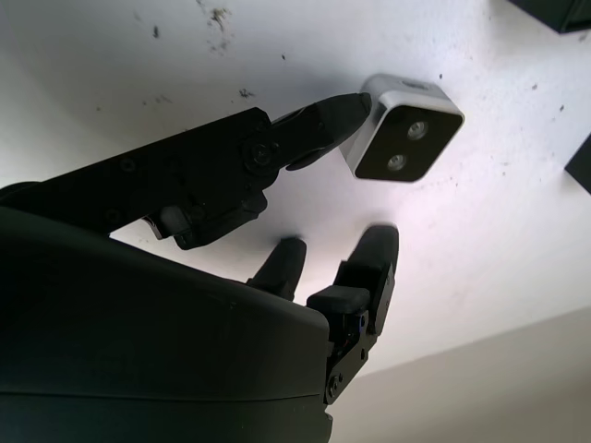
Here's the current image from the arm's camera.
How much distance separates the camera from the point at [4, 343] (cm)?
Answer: The scene depth at the point at [4, 343] is 4.4 cm.
